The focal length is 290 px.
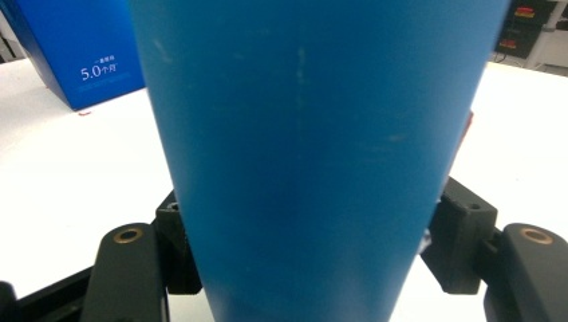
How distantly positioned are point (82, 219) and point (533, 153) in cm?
30.5

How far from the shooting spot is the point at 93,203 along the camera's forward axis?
0.18 metres

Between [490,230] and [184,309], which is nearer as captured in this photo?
[490,230]

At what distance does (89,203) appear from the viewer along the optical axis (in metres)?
0.18

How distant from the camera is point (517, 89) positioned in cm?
29.4

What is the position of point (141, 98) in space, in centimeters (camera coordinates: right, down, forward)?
(-14.4, -6.3, 29.4)

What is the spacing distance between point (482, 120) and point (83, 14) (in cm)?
35.4

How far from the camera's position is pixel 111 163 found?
0.21 m

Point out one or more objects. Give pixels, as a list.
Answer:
- bottle (315,153)

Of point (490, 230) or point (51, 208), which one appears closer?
point (490, 230)

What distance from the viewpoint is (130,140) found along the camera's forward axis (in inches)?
9.26

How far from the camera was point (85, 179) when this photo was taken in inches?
7.81

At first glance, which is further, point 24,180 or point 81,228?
point 24,180

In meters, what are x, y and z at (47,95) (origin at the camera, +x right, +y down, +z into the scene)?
(-0.246, -0.068, 0.302)

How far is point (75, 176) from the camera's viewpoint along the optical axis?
0.20m

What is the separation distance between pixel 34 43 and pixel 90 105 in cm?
6.2

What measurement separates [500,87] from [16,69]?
1.856 feet

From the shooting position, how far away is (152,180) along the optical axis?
0.20 meters
